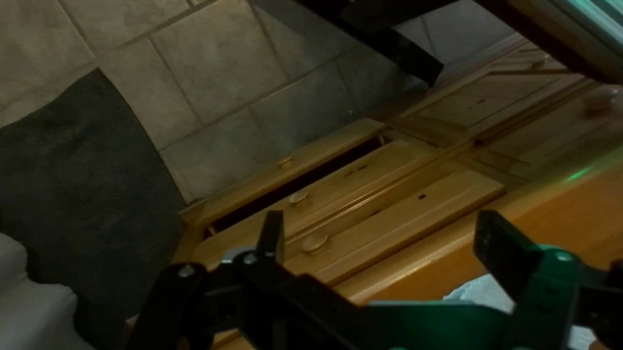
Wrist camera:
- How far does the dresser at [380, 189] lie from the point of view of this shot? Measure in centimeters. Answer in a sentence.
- Measured from the camera, the dresser at [380, 189] is 63.8 centimeters away.
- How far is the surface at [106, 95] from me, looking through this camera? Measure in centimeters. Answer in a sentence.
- Relative to the camera, the surface at [106, 95] sits at a depth of 106.4 centimeters.
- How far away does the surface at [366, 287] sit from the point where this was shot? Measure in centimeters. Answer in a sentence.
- Seen from the camera, the surface at [366, 287] lies at a depth of 36.6 centimeters.
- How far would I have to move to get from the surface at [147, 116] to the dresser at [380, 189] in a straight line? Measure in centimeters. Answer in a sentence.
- The vector from the surface at [147, 116] to the dresser at [380, 189] has a length of 80.4 centimeters.
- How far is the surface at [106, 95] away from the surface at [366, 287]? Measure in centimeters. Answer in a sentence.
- Taking depth into account, the surface at [106, 95] and the surface at [366, 287] are 103.0 centimeters apart.
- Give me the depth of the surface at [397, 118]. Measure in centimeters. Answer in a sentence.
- Along the camera's viewing axis, the surface at [397, 118] is 101.3 centimeters out.
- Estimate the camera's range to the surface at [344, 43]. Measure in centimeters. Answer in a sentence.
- From where the picture was taken, the surface at [344, 43] is about 111.9 centimeters away.
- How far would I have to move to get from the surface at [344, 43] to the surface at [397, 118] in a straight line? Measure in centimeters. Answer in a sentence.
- The surface at [344, 43] and the surface at [397, 118] sit about 30.7 centimeters from each other.
